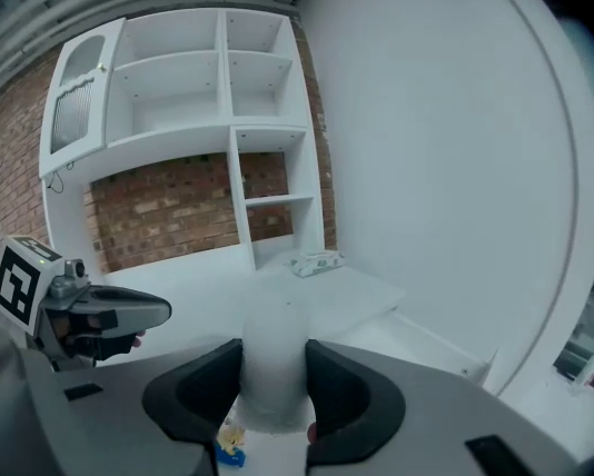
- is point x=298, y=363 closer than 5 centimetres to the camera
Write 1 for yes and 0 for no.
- 0
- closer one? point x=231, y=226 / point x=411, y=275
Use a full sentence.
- Between point x=411, y=275 and point x=231, y=226, the nearer to the camera turns out to be point x=411, y=275.
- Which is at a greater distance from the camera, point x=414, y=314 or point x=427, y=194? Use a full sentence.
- Comparing point x=427, y=194 and point x=414, y=314, the more distant object is point x=414, y=314.
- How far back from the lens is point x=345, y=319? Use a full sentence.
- From the lens, point x=345, y=319 is about 29.8 centimetres away.
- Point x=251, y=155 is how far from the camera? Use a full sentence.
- Point x=251, y=155 appears at a camera distance of 77.1 centimetres.
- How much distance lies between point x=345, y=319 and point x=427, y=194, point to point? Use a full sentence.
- The estimated distance from point x=427, y=194 to point x=345, y=319 is 50.3 centimetres.
